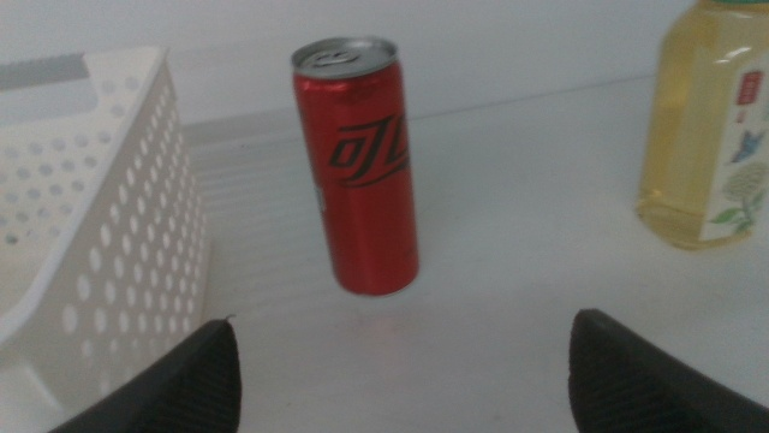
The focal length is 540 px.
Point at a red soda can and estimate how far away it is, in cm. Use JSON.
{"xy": [358, 165], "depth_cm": 27.4}
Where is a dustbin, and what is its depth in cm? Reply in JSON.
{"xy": [97, 229], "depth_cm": 19.2}
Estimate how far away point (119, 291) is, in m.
0.204
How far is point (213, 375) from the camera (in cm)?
10.3
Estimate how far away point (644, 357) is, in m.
0.092
